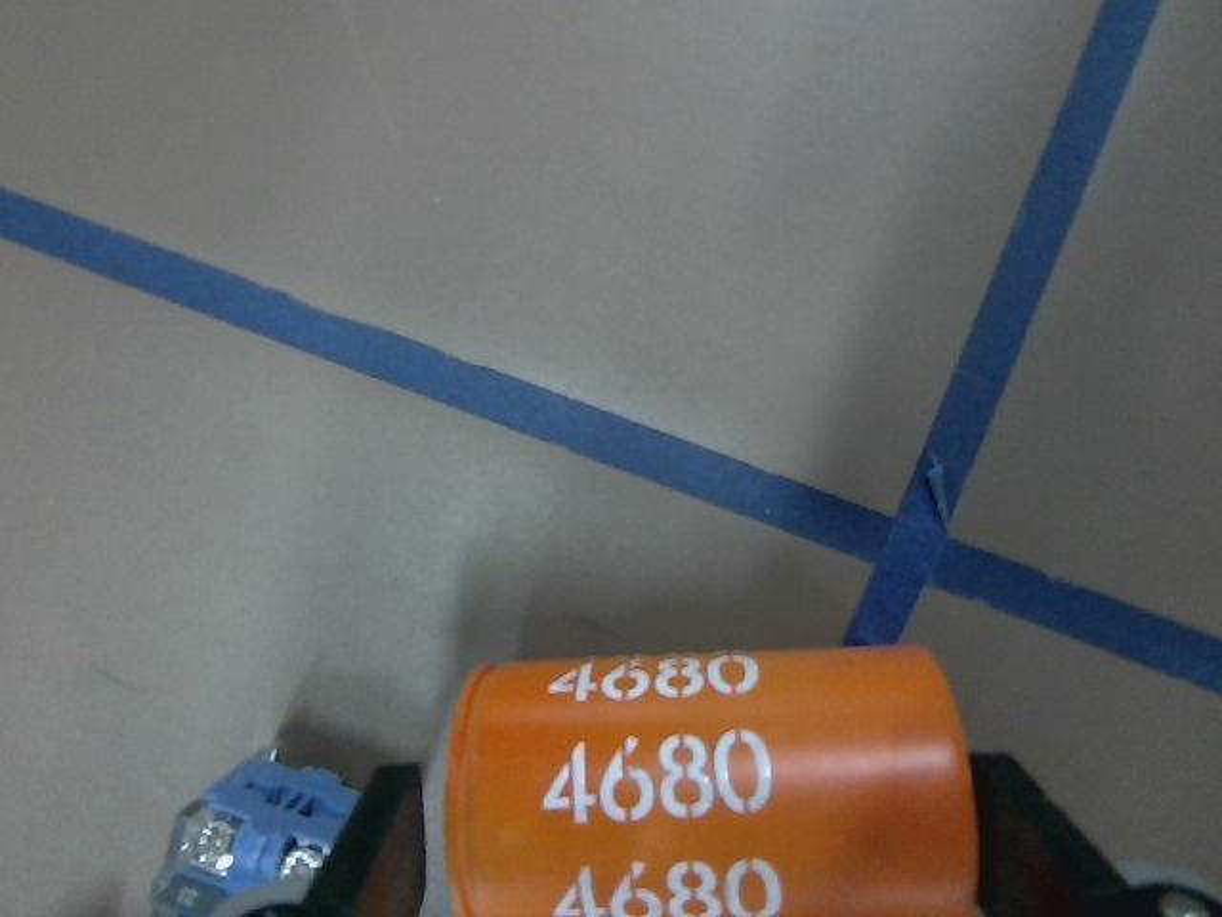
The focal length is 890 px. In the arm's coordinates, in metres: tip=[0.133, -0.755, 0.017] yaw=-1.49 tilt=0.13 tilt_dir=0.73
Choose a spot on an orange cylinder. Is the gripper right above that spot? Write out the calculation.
Orange cylinder: pixel (711, 784)
Spot straight below the gripper: (684, 779)
Offset right in the picture ≈ 0.005 m
Offset up in the picture ≈ 0.011 m
Picture right, in the arm's axes = (cos(yaw), sin(yaw)) = (cos(-1.49), sin(-1.49)) = (0.081, -0.997)
Picture up, in the arm's axes = (-sin(yaw), cos(yaw)) = (0.997, 0.081)
Move = offset right × picture right + offset up × picture up = 0.005 × (0.081, -0.997) + 0.011 × (0.997, 0.081) = (0.011, -0.004) m
New position = tip + move = (0.133, -0.755) + (0.011, -0.004) = (0.144, -0.759) m
Length of the move = √(0.011² + (-0.004)²) = 0.012 m
Lined up (within 0.02 m)? 0.012 < 0.02, so yes
